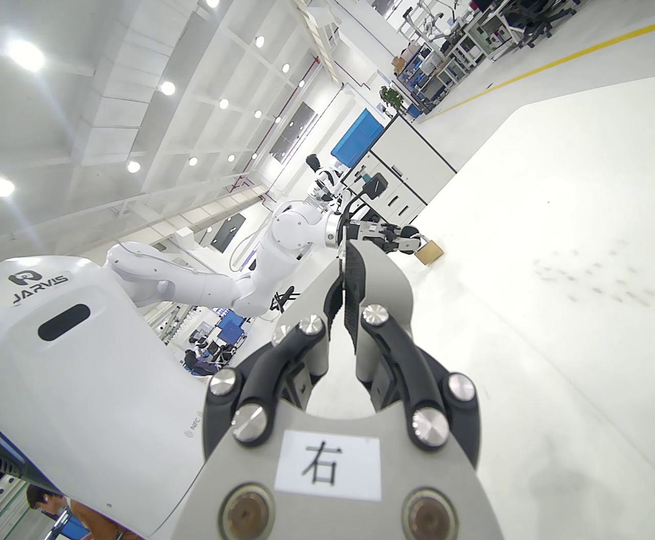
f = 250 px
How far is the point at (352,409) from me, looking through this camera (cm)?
40.1
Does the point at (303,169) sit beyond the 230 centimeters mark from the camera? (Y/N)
Y.
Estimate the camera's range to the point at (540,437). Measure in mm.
174
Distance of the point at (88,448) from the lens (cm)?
26.1
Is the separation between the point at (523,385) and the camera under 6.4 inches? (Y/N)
N.
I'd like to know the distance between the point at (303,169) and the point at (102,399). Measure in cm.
582.7
